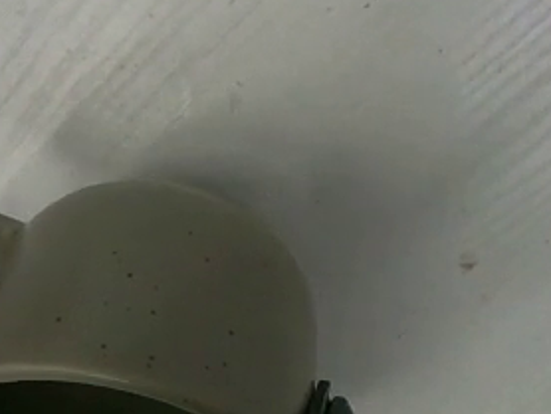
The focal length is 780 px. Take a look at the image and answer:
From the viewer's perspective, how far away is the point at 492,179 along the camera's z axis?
16.2 cm

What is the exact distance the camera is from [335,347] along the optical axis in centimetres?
18.3

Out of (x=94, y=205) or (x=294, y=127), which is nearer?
(x=94, y=205)

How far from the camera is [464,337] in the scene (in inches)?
6.95

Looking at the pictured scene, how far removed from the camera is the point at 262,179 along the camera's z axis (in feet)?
0.559

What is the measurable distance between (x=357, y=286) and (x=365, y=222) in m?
0.016

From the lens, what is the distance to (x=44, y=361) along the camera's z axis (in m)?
0.109

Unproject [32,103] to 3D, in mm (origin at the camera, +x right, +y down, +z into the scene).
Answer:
(-51, -21, 173)

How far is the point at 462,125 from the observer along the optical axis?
0.159 metres

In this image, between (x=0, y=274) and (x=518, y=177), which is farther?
(x=518, y=177)

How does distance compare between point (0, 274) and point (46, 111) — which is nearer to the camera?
point (0, 274)

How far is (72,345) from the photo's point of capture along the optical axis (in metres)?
0.110

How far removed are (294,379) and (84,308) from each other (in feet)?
0.117

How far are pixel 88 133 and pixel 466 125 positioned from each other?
8.0 cm

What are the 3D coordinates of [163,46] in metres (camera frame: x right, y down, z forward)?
(-0.022, -0.032, 0.164)

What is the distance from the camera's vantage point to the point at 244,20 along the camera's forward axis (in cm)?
15.9

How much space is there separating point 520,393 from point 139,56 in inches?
4.54
